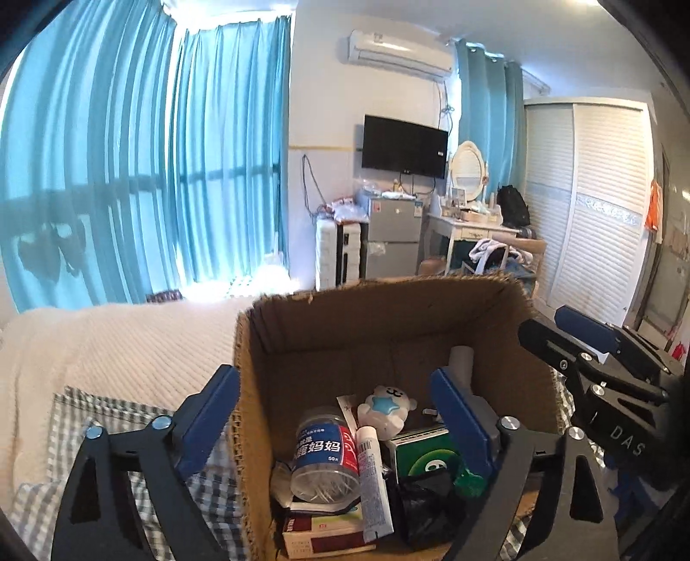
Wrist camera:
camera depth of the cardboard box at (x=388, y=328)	0.3 m
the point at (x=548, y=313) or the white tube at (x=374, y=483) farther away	the point at (x=548, y=313)
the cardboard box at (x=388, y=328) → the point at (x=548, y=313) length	2.5 m
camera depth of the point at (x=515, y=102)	1.6 m
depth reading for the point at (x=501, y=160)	1.9 m
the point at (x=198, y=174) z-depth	1.7 m
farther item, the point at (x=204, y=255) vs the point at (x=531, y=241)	the point at (x=204, y=255)
